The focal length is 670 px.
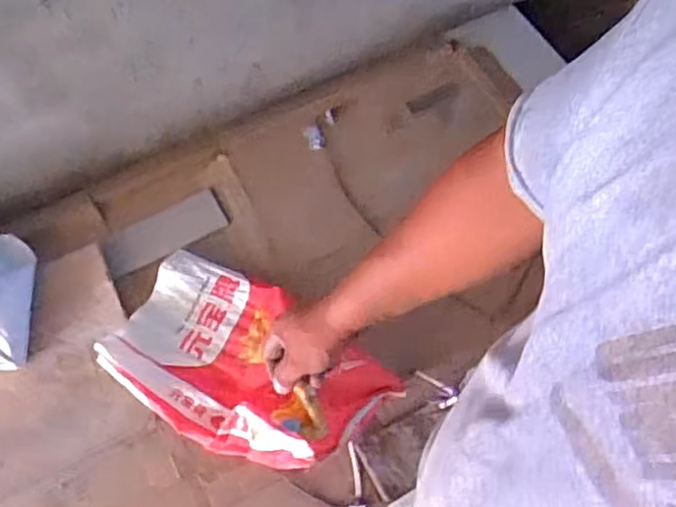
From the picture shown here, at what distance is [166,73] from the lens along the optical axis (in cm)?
177.7

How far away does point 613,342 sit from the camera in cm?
29.1

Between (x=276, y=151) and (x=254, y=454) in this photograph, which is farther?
(x=276, y=151)

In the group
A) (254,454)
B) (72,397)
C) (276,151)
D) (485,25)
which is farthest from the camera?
(485,25)

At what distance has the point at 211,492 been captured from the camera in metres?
1.551

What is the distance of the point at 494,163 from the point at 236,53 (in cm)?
141.8

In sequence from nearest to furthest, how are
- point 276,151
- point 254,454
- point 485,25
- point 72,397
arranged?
point 254,454
point 72,397
point 276,151
point 485,25

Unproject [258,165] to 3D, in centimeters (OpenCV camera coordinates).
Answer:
(-22.0, -24.5, 185.3)

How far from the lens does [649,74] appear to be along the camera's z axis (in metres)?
0.292

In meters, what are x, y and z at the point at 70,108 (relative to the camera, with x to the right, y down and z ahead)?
(-0.702, -0.380, 1.744)

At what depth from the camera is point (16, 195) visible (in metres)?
1.864

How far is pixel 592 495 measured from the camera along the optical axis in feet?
1.012

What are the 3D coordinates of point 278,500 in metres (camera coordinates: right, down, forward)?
(-0.137, 0.567, 1.527)

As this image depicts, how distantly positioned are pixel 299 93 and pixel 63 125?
687mm

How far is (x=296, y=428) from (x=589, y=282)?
1.175 metres

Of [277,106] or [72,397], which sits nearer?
[72,397]

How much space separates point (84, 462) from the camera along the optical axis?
5.281 ft

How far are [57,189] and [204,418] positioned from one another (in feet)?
2.670

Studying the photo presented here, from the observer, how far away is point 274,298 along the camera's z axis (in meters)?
1.719

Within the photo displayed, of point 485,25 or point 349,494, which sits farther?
point 485,25

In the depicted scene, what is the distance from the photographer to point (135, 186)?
6.321 ft

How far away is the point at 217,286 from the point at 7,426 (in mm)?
621

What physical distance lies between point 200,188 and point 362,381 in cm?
79.0
